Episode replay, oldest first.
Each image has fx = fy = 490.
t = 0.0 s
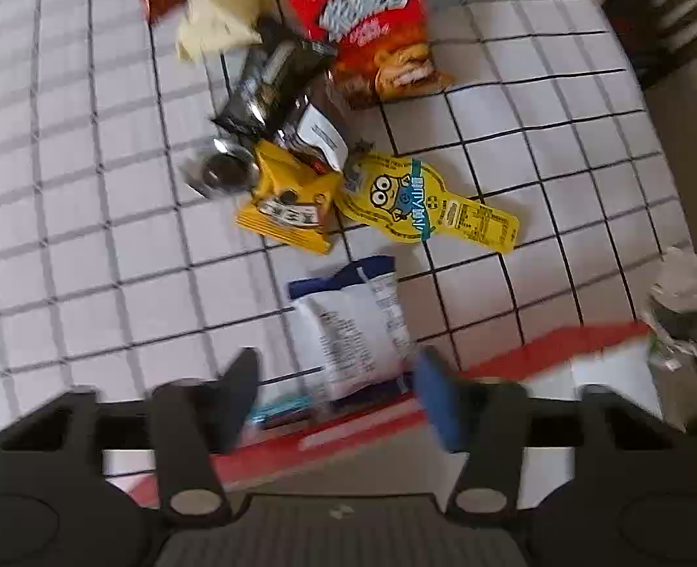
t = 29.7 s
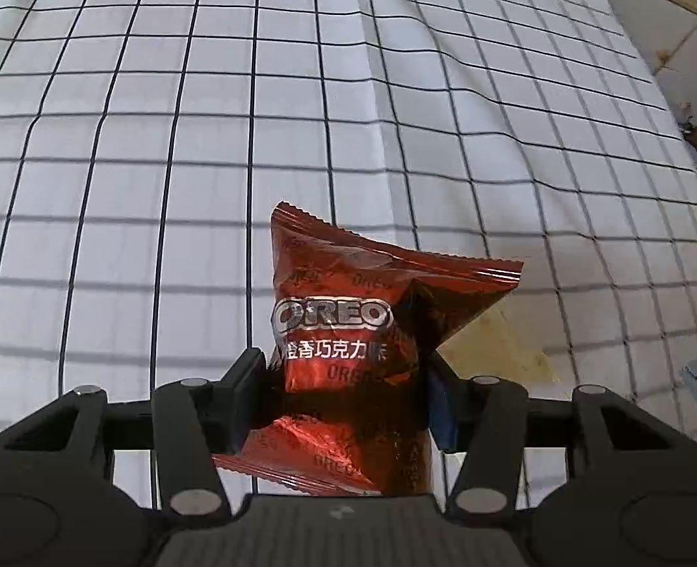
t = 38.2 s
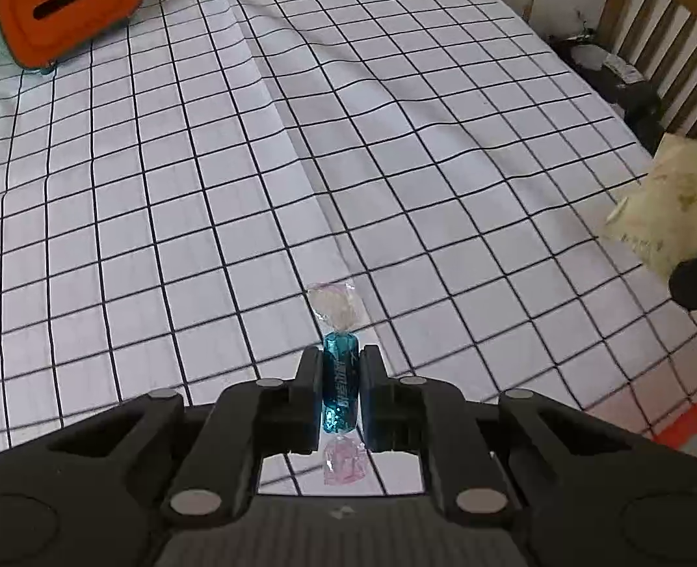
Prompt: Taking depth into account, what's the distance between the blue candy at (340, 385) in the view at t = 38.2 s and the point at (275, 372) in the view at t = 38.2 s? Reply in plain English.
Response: From the blue candy at (340, 385) in the view at t = 38.2 s to the point at (275, 372) in the view at t = 38.2 s it is 19.2 cm.

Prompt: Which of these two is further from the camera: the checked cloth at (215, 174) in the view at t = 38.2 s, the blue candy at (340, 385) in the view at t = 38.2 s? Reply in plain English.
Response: Depth comparison of the checked cloth at (215, 174) in the view at t = 38.2 s and the blue candy at (340, 385) in the view at t = 38.2 s: the farther is the checked cloth.

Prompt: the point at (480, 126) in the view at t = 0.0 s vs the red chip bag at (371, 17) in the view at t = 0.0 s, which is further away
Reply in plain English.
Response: Seen from the camera, of the point at (480, 126) in the view at t = 0.0 s and the red chip bag at (371, 17) in the view at t = 0.0 s the further one is the point at (480, 126) in the view at t = 0.0 s.

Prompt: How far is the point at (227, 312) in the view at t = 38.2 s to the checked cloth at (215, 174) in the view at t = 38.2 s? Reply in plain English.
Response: Straight-line distance, the point at (227, 312) in the view at t = 38.2 s to the checked cloth at (215, 174) in the view at t = 38.2 s: 12.6 cm.

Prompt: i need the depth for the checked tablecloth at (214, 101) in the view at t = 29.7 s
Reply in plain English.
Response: The z-distance from the camera to the checked tablecloth at (214, 101) in the view at t = 29.7 s is 28.6 cm.

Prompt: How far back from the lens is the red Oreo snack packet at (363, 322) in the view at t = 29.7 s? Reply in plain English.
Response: The camera sees the red Oreo snack packet at (363, 322) in the view at t = 29.7 s at a depth of 12.6 cm.

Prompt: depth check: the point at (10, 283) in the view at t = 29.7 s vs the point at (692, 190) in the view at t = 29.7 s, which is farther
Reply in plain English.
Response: For the point at (10, 283) in the view at t = 29.7 s versus the point at (692, 190) in the view at t = 29.7 s, the deeper object is the point at (692, 190) in the view at t = 29.7 s.

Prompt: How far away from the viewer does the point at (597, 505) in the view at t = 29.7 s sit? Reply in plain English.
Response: The point at (597, 505) in the view at t = 29.7 s is at a depth of 5.6 cm.

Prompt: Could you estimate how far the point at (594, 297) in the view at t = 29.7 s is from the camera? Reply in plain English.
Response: The point at (594, 297) in the view at t = 29.7 s is at a depth of 29.6 cm.

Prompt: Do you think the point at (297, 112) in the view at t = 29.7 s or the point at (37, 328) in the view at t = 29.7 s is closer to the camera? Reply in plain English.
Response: Out of the point at (297, 112) in the view at t = 29.7 s and the point at (37, 328) in the view at t = 29.7 s, closest to the camera is the point at (37, 328) in the view at t = 29.7 s.

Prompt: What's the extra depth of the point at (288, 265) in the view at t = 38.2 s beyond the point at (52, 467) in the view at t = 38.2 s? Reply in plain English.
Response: Seen from the camera, the point at (288, 265) in the view at t = 38.2 s lies further off than the point at (52, 467) in the view at t = 38.2 s by about 28.5 cm.

